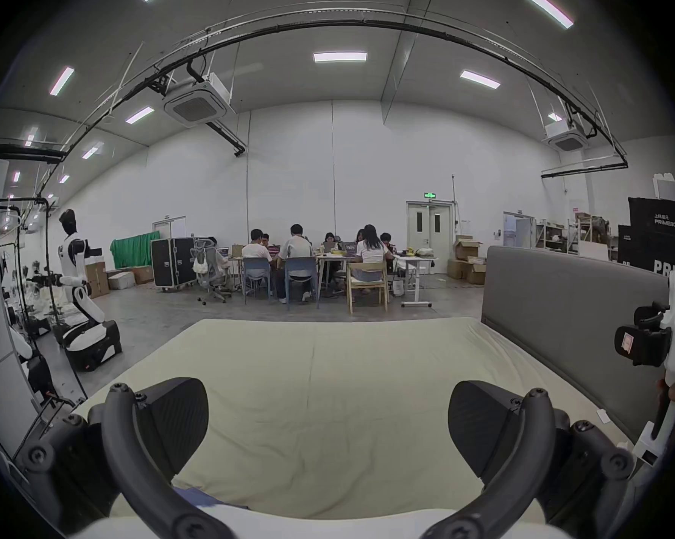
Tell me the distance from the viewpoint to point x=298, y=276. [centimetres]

316 centimeters.

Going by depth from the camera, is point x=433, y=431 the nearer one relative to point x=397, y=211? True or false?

True.

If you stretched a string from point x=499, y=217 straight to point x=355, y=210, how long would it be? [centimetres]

495 centimeters.

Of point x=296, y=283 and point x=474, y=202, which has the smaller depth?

Point x=296, y=283.

